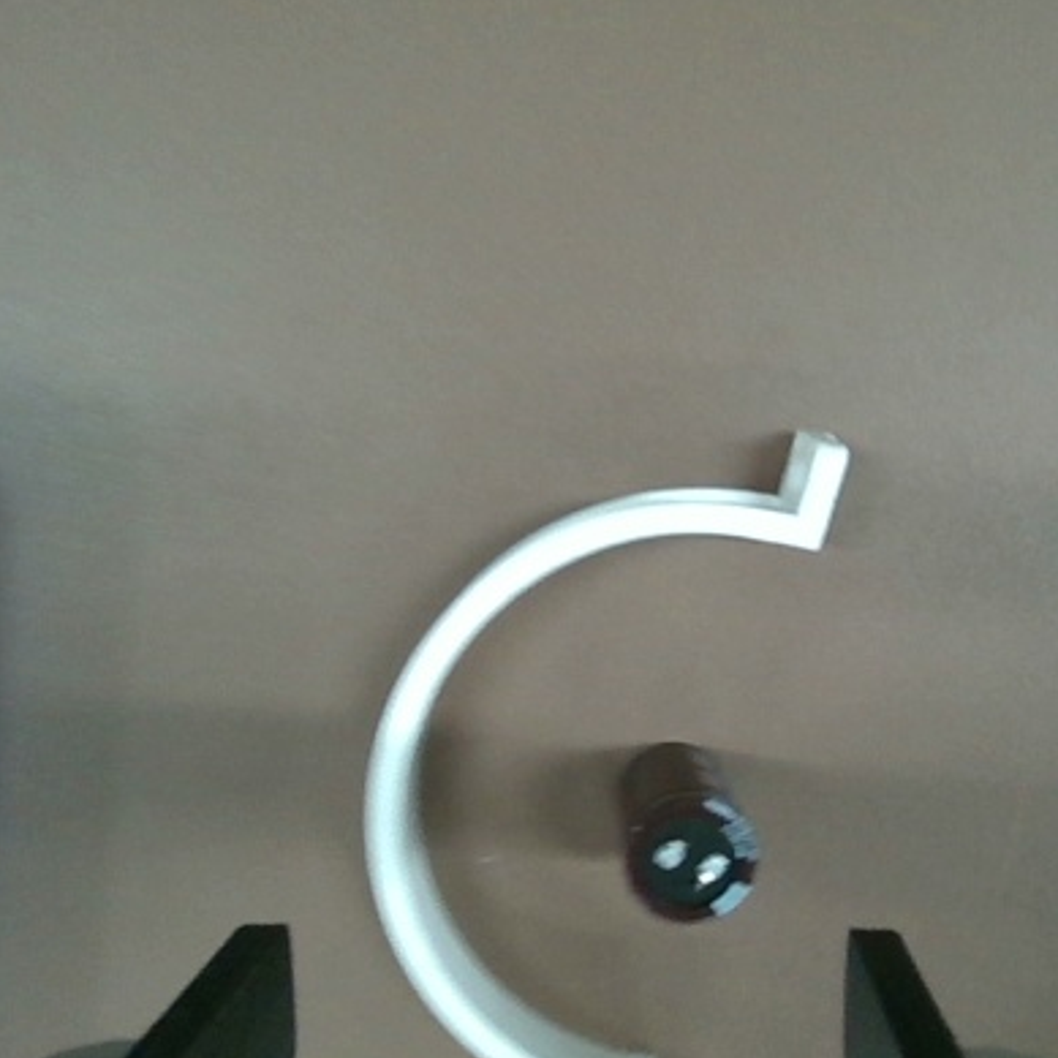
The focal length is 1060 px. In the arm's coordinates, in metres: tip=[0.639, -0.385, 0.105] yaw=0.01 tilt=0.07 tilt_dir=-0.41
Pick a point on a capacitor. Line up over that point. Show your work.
Capacitor: pixel (689, 833)
Spot straight below the gripper: (567, 789)
Error right in the picture ≈ 0.026 m
Error up in the picture ≈ 0.003 m
Picture right, in the arm's axes = (cos(yaw), sin(yaw)) = (cos(0.01), sin(0.01)) = (1.000, 0.010)
Picture up, in the arm's axes = (-sin(yaw), cos(yaw)) = (-0.010, 1.000)
Move = error right × picture right + error up × picture up = 0.026 × (1.000, 0.010) + 0.003 × (-0.010, 1.000) = (0.026, 0.003) m
New position = tip + move = (0.639, -0.385) + (0.026, 0.003) = (0.665, -0.382) m
Length of the move = √(0.026² + 0.003²) = 0.026 m
Lined up to begin with (within 0.02 m)? 0.026 ≥ 0.02, so no
